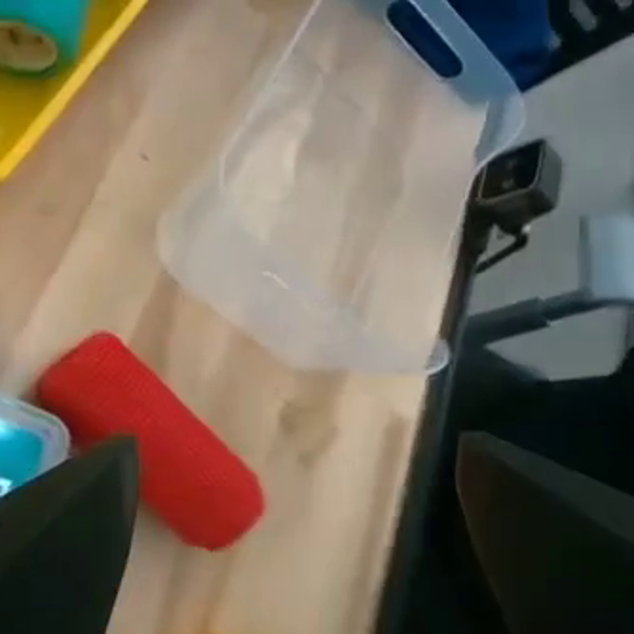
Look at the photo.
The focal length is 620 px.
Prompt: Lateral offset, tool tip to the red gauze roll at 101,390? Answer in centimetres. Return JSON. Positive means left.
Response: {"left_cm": 6.8}

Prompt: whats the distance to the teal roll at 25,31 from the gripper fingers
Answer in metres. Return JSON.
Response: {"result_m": 0.219}

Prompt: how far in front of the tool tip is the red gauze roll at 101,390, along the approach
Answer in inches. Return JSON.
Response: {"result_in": 4.8}

